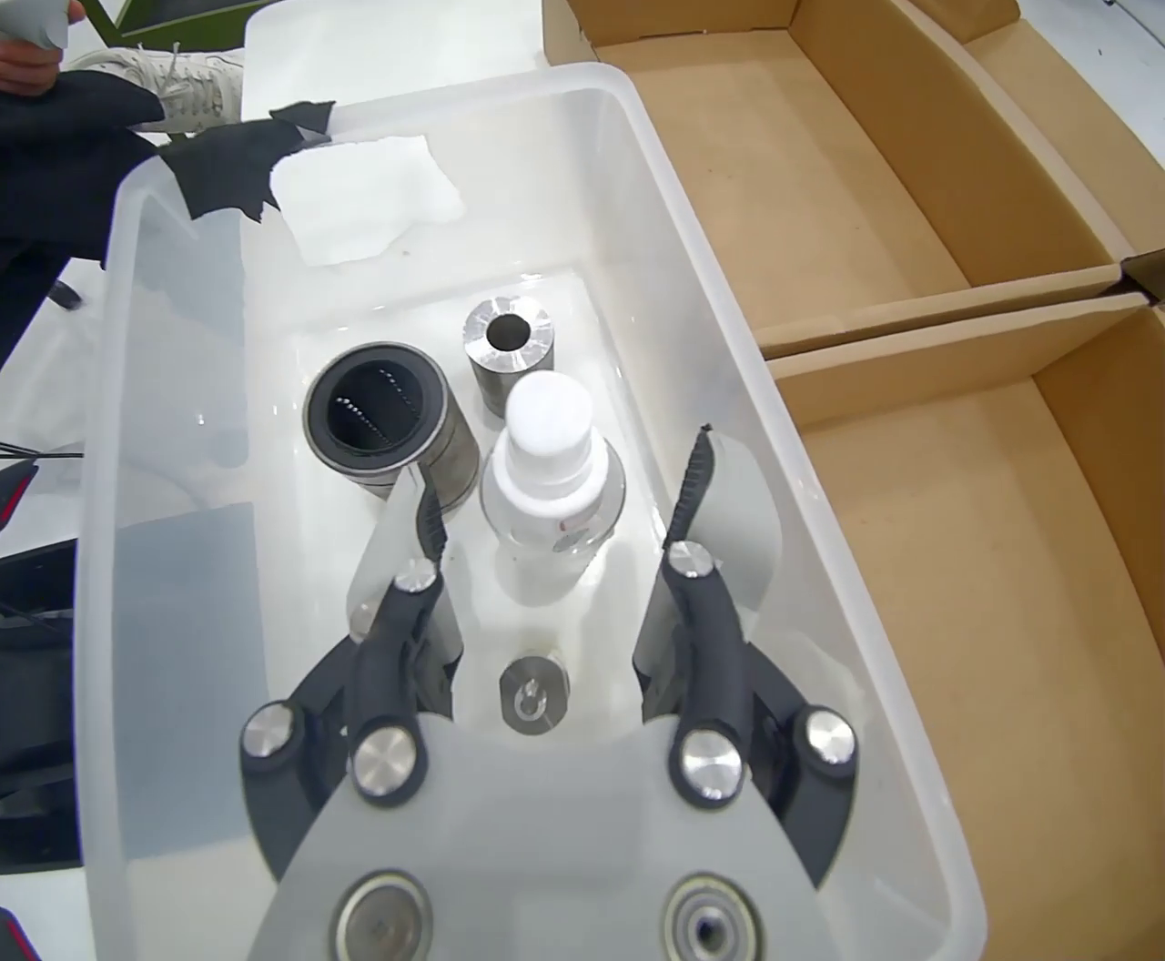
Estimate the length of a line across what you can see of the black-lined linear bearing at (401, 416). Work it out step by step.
True size ≈ 4.9 cm
Endpoints: (363, 487), (433, 360)
Size in the image = √((433 − 363)² + (487 − 360)²) = 145 px
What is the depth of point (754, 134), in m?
0.284
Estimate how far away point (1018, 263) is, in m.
0.218
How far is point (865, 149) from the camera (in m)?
0.281
